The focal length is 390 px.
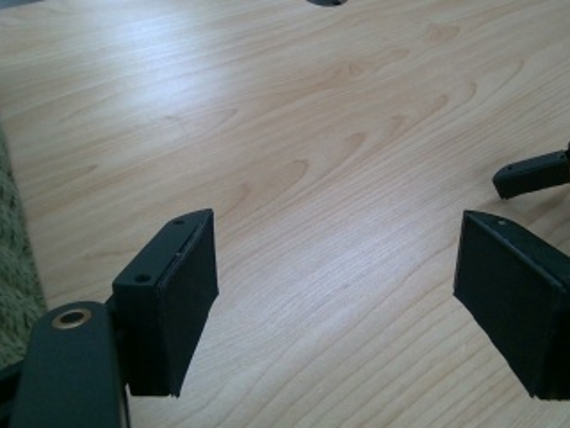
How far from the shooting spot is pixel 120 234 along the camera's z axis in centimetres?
21.9

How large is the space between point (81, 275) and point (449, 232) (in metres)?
0.21

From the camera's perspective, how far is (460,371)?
18.9 cm

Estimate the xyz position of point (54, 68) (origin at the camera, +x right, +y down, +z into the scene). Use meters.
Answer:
(-0.166, -0.105, 0.286)

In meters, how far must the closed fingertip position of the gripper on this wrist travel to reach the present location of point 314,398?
0.10

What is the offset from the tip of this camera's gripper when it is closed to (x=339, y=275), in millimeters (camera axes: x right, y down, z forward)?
(15, 26, 100)

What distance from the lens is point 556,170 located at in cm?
21.7

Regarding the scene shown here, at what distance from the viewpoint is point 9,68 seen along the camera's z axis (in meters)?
0.28

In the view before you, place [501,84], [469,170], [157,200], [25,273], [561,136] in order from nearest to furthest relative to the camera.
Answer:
[25,273] < [157,200] < [469,170] < [561,136] < [501,84]

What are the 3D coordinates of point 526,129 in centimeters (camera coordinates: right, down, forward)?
(18.3, -6.4, 28.3)

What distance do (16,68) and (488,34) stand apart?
38.9cm

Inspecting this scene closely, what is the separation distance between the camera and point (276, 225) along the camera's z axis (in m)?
0.23

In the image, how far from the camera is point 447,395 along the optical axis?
18.3cm

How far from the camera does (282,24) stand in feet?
1.09

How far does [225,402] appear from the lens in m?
0.18

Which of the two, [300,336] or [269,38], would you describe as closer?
[300,336]

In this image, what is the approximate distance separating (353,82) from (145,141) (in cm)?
16.0

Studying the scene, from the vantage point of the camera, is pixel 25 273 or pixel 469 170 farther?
pixel 469 170

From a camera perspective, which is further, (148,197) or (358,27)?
(358,27)

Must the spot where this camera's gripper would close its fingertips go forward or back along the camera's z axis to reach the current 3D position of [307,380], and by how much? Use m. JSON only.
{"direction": "forward", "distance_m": 0.071}

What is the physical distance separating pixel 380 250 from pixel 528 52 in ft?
0.85

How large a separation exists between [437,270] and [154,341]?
0.599ft

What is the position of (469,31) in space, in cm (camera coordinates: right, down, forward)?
(17.0, -16.8, 34.6)

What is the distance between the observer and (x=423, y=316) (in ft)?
0.66

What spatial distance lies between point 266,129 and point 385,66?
12.1cm

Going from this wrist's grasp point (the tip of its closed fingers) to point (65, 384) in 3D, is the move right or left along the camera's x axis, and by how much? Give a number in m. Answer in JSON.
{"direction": "left", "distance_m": 0.045}

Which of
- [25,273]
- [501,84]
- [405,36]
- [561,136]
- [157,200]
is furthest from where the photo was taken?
[405,36]
